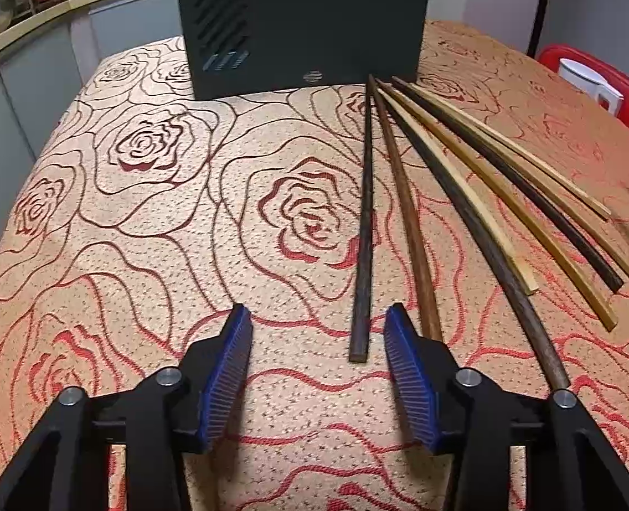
What is the Euclidean distance between the rose-patterned tablecloth located at x=150, y=249 and pixel x=406, y=135?
The distance from the rose-patterned tablecloth located at x=150, y=249 to pixel x=406, y=135 is 17.7 centimeters.
Is pixel x=509, y=209 further away from the camera than the dark green utensil holder located at x=305, y=22? (yes/no)
no
Of the two, pixel x=406, y=135 and the rose-patterned tablecloth located at x=150, y=249, which one is farther back?
In this photo, of pixel x=406, y=135 and the rose-patterned tablecloth located at x=150, y=249, the more distant one is pixel x=406, y=135.
what is distance of pixel x=176, y=105 to the camera
Relative to the camera, pixel x=176, y=105 sits at a depth of 25.5 centimeters.
For my depth test, please say which of pixel x=39, y=271 and pixel x=376, y=382 is the farther object.
Measured from the camera, the farther of pixel x=39, y=271 and pixel x=376, y=382 is pixel x=39, y=271.
